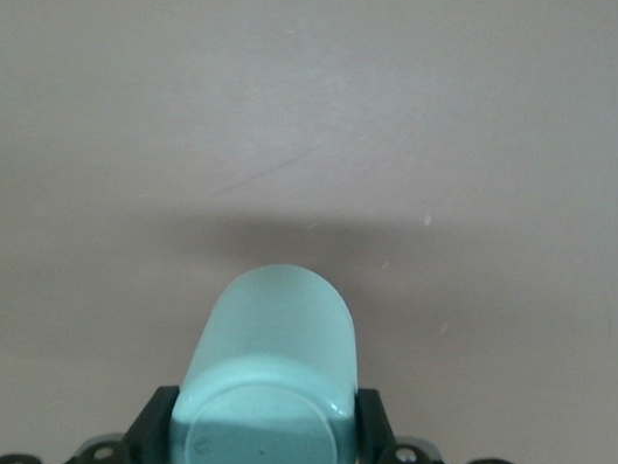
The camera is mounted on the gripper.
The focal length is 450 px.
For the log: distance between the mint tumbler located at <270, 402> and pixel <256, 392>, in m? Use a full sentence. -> A string stretched from the mint tumbler located at <270, 402> to pixel <256, 392> would measure 0.005 m.
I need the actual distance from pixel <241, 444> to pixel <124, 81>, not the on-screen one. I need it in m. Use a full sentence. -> As the crow flies, pixel <241, 444> to pixel <124, 81> is 0.262 m.
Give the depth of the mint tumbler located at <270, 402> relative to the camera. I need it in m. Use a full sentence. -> In this image, the depth of the mint tumbler located at <270, 402> is roughly 0.125 m.
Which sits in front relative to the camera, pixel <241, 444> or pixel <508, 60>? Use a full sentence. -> The nearer to the camera, of pixel <241, 444> and pixel <508, 60>, is pixel <241, 444>.
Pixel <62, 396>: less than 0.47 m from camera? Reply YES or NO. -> YES
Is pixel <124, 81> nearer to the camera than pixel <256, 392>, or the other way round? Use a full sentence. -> Between pixel <256, 392> and pixel <124, 81>, the one that comes first in depth is pixel <256, 392>.
